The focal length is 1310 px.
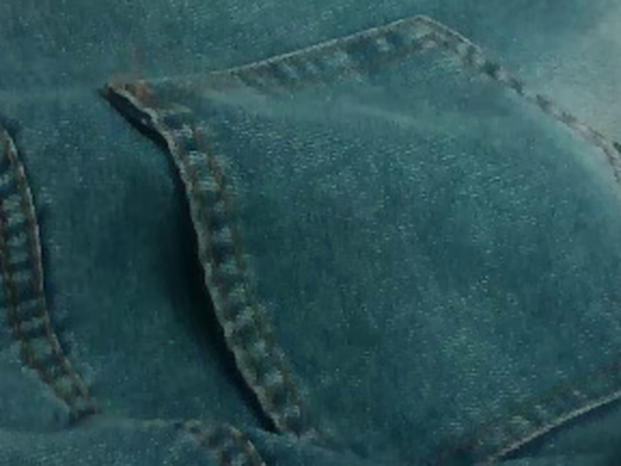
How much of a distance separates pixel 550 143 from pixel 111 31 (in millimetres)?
113

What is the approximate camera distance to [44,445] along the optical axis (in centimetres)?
23.2

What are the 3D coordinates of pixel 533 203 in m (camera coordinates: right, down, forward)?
(0.053, -0.007, 0.318)

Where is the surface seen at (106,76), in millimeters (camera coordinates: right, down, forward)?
(-45, -34, 286)

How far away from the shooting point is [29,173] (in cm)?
25.4

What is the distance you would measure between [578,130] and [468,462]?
0.343ft

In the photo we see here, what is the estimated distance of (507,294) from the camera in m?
0.310

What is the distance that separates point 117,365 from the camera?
263 millimetres

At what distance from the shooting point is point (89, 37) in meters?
0.292

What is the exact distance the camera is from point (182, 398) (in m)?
0.266

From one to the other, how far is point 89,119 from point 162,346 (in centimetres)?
4.9

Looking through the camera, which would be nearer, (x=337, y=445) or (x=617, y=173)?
(x=337, y=445)

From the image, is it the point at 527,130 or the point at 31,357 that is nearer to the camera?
the point at 31,357

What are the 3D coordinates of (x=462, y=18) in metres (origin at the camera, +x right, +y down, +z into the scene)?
(0.040, -0.056, 0.350)

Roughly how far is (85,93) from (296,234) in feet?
0.178

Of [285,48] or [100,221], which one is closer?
[100,221]

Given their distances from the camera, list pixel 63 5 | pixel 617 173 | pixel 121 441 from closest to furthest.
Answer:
pixel 121 441 → pixel 63 5 → pixel 617 173

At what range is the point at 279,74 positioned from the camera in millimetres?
310

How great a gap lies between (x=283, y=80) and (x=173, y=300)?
0.065 meters

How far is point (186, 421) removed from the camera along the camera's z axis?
24.6cm

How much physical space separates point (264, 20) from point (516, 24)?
0.077 meters

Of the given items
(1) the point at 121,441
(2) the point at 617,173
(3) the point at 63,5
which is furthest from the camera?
(2) the point at 617,173

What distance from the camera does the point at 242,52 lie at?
1.021 ft
